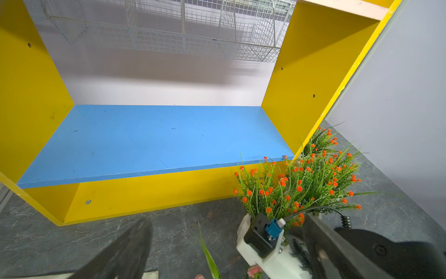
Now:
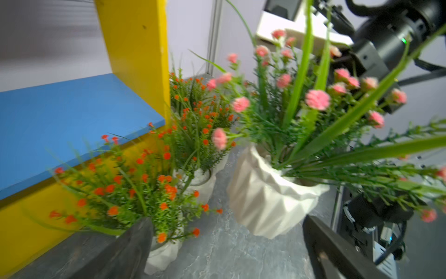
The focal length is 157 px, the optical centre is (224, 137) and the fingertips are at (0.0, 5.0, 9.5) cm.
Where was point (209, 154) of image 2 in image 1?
[329, 202]
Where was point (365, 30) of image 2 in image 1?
out of view
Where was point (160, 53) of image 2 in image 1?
[319, 116]
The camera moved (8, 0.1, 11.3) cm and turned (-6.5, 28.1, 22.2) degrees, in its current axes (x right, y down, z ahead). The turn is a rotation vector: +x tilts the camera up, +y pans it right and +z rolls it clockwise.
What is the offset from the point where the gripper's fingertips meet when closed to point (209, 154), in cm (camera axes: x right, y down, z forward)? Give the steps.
Same point in image 1: (329, 202)
Lens distortion: small
Without the rotation = (329, 202) rotated by (6.5, -28.1, -22.2) degrees = (249, 150)
Parallax in x = 249 - 209 = 40 px
Pixels from centre = 249 - 224 = 25 px
Depth = (focal length * move right - pixels from centre * move ahead) / parallax = (157 * 8 - 25 * 11.3) / 40 = (1256 - 282.5) / 40 = 973.5 / 40 = 24.3 cm
Right of the camera ≈ -2.3 cm
Down from the camera ≈ 2.4 cm
From the fingertips = (right, down, depth) - fingertips = (-2.3, 2.4, 24.3) - (0.0, 5.0, 9.5) = (-2.3, -2.6, 14.8) cm
Would closing now pinch that exact spot? no
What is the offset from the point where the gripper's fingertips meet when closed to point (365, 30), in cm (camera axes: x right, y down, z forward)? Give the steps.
Same point in image 1: out of view, so can't triangulate
Depth by eye ≈ 13.7 cm
Right of the camera ≈ 12.3 cm
Down from the camera ≈ -8.8 cm
From the fingertips = (right, down, depth) - fingertips = (12.3, -8.8, 13.7) - (0.0, 5.0, 9.5) = (12.3, -13.8, 4.2) cm
Would closing now pinch that exact spot? no
